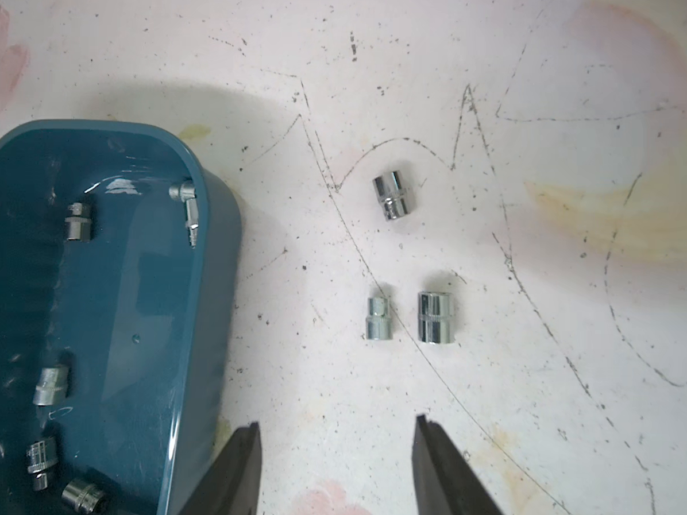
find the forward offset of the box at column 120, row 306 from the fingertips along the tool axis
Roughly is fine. Roughly 16 centimetres.
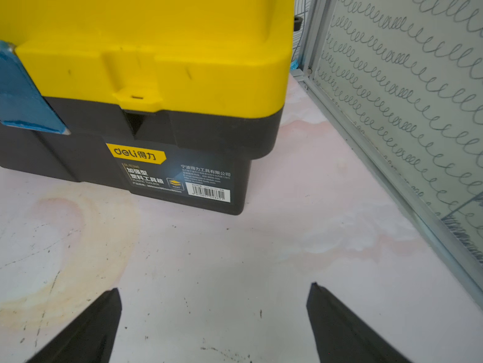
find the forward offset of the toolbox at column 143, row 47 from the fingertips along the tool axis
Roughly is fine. Roughly 6 centimetres.
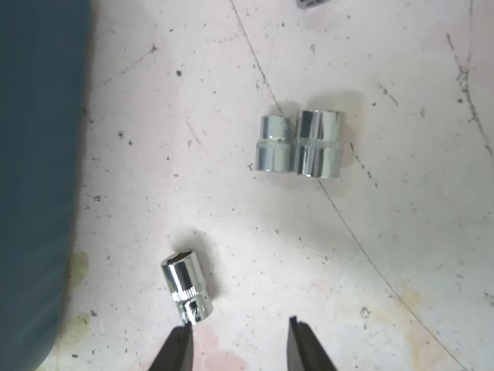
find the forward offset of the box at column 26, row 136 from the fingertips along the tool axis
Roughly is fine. Roughly 4 centimetres.
